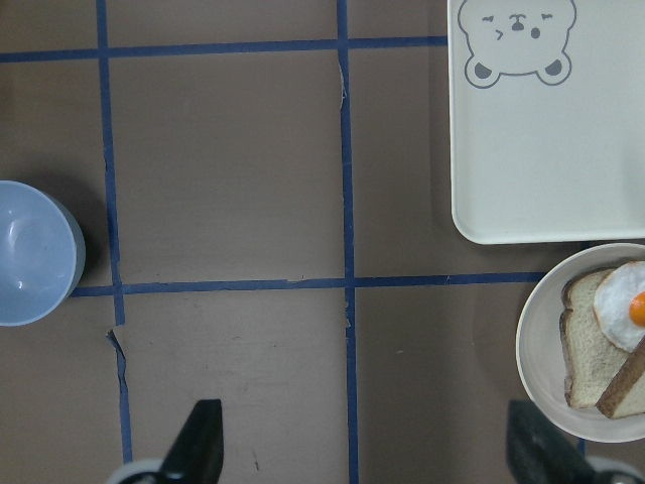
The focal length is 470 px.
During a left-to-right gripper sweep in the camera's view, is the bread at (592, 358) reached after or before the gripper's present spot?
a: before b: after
b
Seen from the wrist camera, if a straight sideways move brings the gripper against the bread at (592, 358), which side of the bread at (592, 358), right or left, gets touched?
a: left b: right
a
